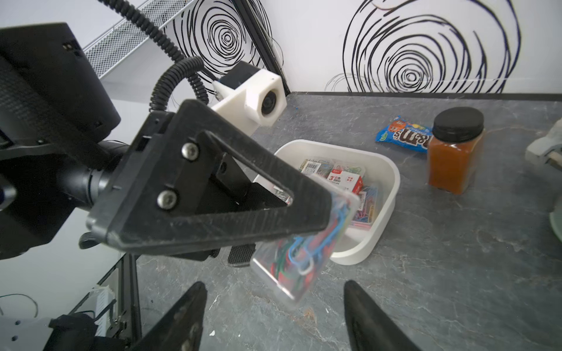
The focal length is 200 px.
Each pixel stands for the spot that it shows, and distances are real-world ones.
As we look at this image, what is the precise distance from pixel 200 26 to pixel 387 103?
552 mm

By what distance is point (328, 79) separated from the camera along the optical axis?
604 mm

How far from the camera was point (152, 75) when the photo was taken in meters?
0.536

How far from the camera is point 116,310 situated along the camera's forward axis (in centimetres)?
46.8

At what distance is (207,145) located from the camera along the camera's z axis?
3.75 inches

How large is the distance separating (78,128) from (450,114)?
0.341m

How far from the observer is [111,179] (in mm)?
93

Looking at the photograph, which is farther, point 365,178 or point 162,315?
point 162,315

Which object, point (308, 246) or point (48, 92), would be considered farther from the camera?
point (48, 92)

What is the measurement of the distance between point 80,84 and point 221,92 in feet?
0.276

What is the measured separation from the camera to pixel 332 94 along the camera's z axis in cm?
58.9

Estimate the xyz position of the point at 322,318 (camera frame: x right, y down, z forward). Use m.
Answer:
(0.063, 0.180, 0.262)

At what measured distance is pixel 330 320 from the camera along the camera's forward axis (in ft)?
0.842

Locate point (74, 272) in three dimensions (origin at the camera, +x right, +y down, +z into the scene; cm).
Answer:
(-57.7, 26.2, 56.4)

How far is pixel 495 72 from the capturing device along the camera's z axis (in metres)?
0.338

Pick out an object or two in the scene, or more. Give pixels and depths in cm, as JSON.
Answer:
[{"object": "blue candy packet", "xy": [404, 137], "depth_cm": 34.3}, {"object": "white storage box", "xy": [392, 182], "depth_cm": 27.4}, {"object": "amber jar", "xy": [455, 155], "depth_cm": 22.6}]

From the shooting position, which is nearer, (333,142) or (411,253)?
(411,253)

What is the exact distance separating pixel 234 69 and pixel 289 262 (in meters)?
0.144
